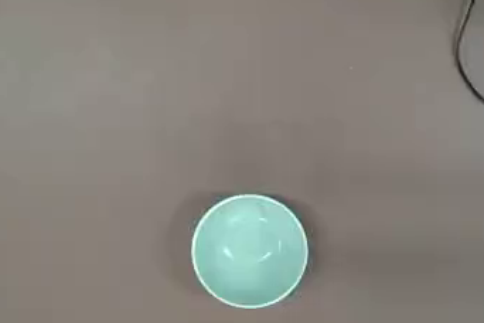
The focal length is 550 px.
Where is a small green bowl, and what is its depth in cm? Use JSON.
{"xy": [251, 248], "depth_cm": 61.7}
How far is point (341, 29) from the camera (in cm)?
60.0
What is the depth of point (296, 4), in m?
0.599
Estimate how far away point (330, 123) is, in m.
0.611
